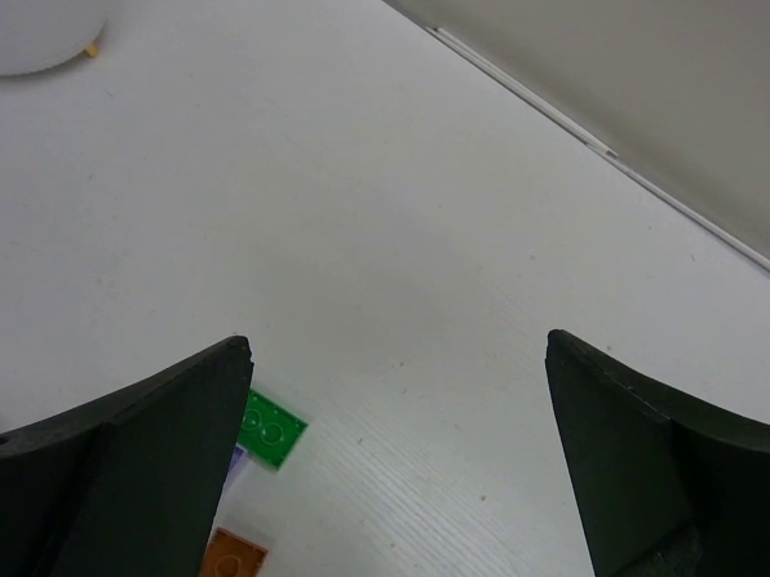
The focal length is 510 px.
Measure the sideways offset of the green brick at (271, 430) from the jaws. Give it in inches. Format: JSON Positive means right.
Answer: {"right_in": -3}
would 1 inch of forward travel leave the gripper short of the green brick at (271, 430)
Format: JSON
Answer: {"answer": true}
